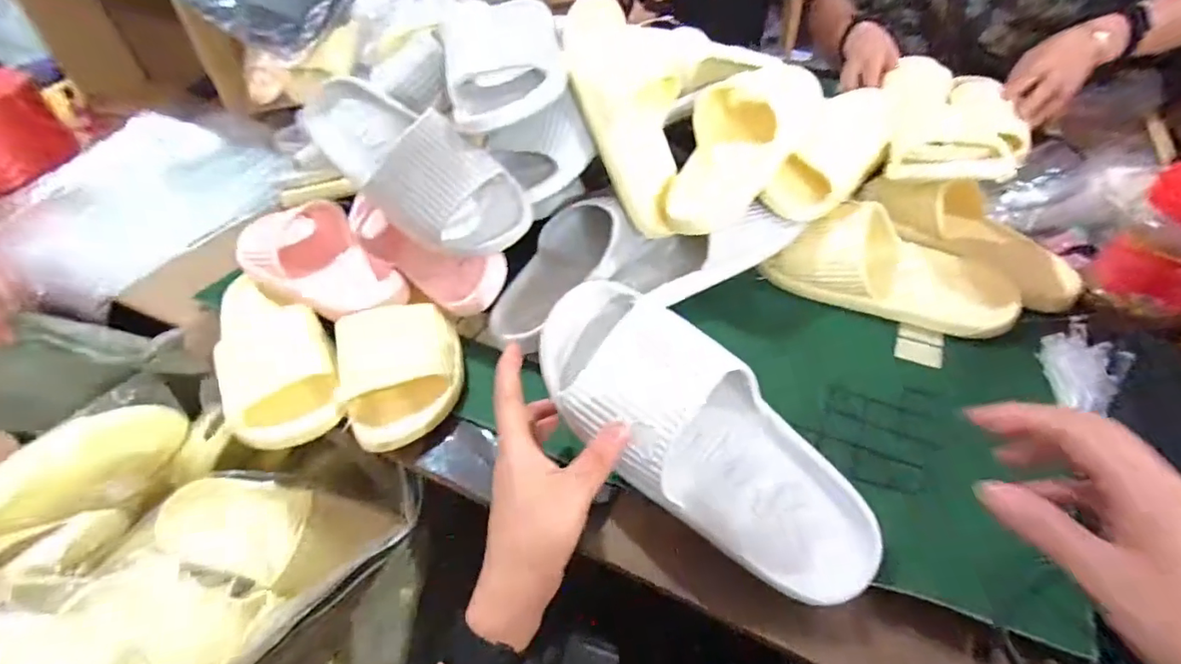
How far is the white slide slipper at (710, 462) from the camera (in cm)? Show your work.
Edges: (547, 319), (879, 566)
True size parallel to the image plane ≈ 28.6 cm
Apparent size = √((879 − 547)² + (566 − 319)²) = 414 px
Focal length ≈ 540 px
Depth = focal length × true size / apparent size = 540 × 28.6 / 414 = 37.3 cm
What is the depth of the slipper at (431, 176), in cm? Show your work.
Edges: (322, 88), (513, 245)
True size parallel to the image plane ≈ 23.7 cm
Apparent size = √((513 − 322)² + (245 − 88)²) = 247 px
Depth = focal length × true size / apparent size = 540 × 23.7 / 247 = 51.8 cm
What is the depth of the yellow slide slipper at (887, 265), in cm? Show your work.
Edges: (781, 249), (1022, 311)
True size parallel to the image plane ≈ 25.0 cm
Apparent size = √((1022 − 781)² + (311 − 249)²) = 249 px
Depth = focal length × true size / apparent size = 540 × 25.0 / 249 = 54.2 cm
